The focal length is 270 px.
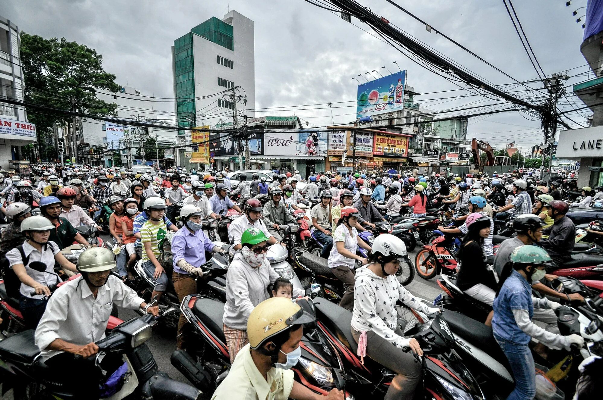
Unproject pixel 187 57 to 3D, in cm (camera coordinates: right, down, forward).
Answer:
(-2210, -2761, 5138)

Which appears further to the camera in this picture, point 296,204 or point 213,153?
point 213,153

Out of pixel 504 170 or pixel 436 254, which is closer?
pixel 436 254

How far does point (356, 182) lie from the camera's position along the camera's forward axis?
13.2 meters

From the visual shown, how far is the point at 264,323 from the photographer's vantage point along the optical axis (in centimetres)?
142

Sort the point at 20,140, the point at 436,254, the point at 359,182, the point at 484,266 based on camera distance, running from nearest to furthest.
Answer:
1. the point at 484,266
2. the point at 436,254
3. the point at 359,182
4. the point at 20,140

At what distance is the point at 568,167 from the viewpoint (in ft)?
207

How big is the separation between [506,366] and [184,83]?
61.8 m

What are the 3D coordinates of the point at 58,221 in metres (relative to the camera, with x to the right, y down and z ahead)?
(-3.88, 0.34, 4.24)

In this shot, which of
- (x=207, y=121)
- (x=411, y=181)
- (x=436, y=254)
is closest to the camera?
(x=436, y=254)

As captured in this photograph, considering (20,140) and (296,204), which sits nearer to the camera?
(296,204)

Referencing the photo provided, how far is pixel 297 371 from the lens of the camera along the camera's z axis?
91.7 inches

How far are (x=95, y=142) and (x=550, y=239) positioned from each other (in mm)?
78903

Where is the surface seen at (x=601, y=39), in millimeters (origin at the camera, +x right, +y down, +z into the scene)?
(15051, -8077, 13312)

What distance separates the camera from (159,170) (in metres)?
36.9

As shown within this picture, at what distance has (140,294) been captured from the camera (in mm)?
4367

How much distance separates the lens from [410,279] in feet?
17.7

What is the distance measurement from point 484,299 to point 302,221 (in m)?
4.03

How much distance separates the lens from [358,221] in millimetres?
6355

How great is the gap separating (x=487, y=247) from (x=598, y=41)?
57.9 feet

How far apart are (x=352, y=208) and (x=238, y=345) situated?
2372mm

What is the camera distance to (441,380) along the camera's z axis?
7.13 feet

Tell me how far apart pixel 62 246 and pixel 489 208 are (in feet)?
30.2
